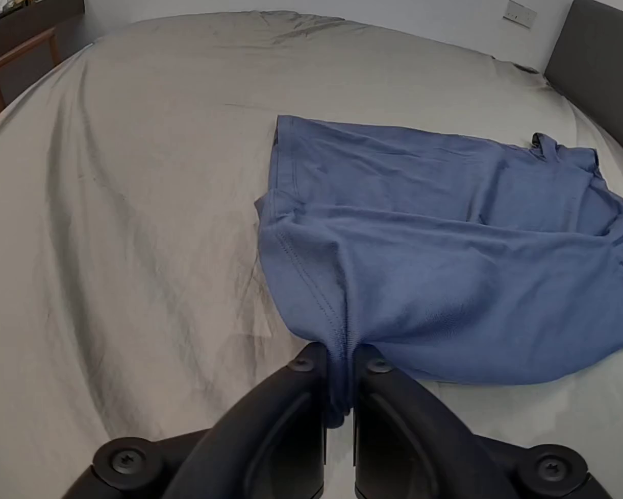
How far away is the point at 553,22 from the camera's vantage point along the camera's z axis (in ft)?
2.378

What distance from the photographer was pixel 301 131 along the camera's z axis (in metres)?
0.347

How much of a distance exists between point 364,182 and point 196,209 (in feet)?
0.581

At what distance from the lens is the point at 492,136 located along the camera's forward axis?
16.74 inches

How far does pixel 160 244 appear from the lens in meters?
0.244

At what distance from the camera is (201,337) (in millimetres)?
200

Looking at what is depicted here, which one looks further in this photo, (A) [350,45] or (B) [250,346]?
(A) [350,45]

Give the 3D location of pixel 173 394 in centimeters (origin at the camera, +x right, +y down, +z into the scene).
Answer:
(-9.6, 10.1, 17.4)

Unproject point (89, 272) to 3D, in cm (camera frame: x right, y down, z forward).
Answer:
(-20.2, 2.7, 21.6)

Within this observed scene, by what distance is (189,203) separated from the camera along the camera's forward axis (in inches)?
10.82

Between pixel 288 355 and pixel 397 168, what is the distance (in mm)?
241

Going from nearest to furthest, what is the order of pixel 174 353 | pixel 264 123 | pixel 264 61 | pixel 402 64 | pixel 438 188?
pixel 174 353, pixel 438 188, pixel 264 123, pixel 264 61, pixel 402 64

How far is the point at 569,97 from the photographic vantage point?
79.6 centimetres

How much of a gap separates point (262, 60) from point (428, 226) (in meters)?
0.525

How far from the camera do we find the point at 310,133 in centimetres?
34.8

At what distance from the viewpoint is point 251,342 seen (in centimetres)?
20.2

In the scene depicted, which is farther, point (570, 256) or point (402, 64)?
point (402, 64)

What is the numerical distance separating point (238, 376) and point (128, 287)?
0.118 m

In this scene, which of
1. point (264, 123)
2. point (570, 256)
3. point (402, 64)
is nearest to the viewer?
point (570, 256)

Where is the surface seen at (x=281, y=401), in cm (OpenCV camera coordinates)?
(-0.9, 4.1, 7.3)

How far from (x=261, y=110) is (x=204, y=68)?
23.2 cm

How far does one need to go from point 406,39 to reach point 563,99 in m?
0.694

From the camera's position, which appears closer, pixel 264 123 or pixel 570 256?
pixel 570 256
